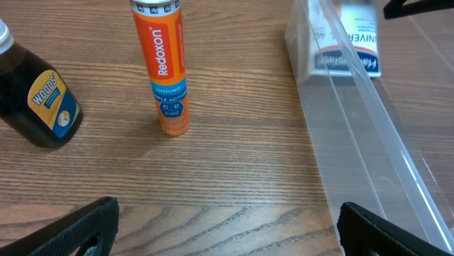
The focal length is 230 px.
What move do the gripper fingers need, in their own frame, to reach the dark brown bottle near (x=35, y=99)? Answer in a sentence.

You'd move 13.8 centimetres left, 1.8 centimetres up and 8.6 centimetres forward.

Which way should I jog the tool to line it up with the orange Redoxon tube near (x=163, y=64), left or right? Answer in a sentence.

That's left.

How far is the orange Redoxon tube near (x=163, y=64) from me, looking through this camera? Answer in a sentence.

The depth is 14.9 centimetres.

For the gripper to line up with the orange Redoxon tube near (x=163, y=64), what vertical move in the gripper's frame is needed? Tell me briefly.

Around 4.4 centimetres up, I think.

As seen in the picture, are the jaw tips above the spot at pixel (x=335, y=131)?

No.

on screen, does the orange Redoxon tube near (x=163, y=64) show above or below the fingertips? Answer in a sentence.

In the picture, the orange Redoxon tube near (x=163, y=64) is above the fingertips.

